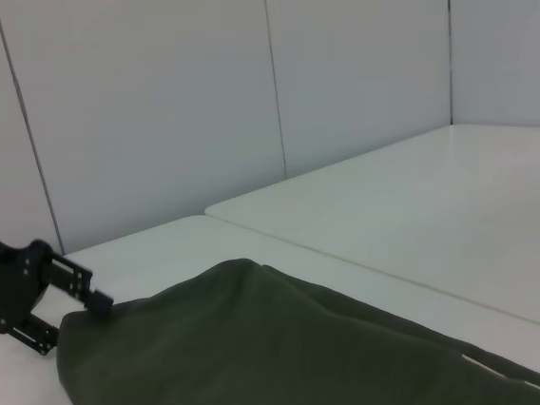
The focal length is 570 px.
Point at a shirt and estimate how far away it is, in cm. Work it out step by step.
Pixel: (312, 371)
Opposite edges: (57, 357), (503, 357)
Apparent span = 503 - 57 = 446 px
Actual span ≈ 33.6 cm
Distance from the camera = focal length × actual span / apparent span = 570 × 33.6 / 446 = 42.9 cm
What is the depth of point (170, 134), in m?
0.839
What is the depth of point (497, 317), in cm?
45.0
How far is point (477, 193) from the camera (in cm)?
73.7
